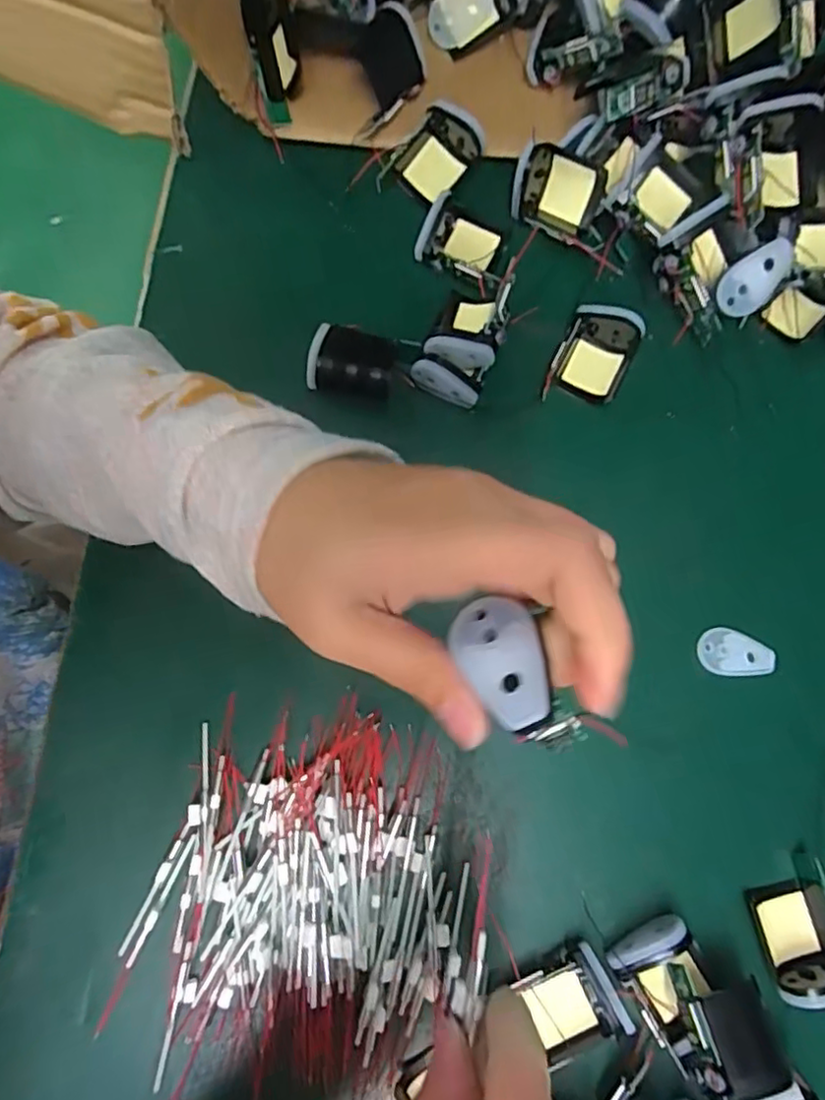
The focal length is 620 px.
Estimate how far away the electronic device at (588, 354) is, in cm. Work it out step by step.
Edges: (542, 397), (641, 317)
Physical size ≈ 6.5 cm
Size in the image = √((641 − 542)² + (397 − 317)²) = 127 px
Distance from the camera = focal length × physical size ÷ size in the image = 620 × 6.5 ÷ 127 = 31.7 cm
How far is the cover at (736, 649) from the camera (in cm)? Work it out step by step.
Edges: (695, 649), (776, 658)
Physical size ≈ 3.9 cm
Size in the image = √((776 − 695)² + (658 − 649)²) = 81 px
Distance from the camera = focal length × physical size ÷ size in the image = 620 × 3.9 ÷ 81 = 29.9 cm
